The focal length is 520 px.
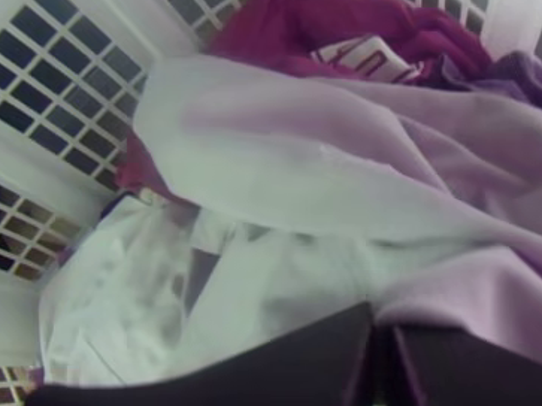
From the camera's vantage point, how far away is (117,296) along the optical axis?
34.7cm

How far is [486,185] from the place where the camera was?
0.189 meters

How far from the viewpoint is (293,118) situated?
204 millimetres

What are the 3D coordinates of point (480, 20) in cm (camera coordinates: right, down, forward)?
(13.3, -12.1, 30.2)

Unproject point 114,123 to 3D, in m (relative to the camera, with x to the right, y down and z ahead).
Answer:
(-0.129, -0.062, 0.402)

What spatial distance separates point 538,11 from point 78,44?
0.297 m

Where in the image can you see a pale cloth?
[324, 166]

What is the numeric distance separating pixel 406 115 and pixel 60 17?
23.9 centimetres

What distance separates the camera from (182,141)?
21.5 cm

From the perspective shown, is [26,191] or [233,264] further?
[26,191]

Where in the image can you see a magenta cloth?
[303, 18]

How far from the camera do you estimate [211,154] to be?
0.679 feet

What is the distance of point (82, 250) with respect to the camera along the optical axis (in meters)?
0.409

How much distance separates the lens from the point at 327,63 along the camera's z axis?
1.029 feet

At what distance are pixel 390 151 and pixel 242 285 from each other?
81mm

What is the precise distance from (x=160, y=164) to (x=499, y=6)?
21.7 centimetres

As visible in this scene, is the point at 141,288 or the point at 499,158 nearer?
the point at 499,158

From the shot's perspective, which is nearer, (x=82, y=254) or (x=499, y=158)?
(x=499, y=158)

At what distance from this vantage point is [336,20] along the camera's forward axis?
350 millimetres
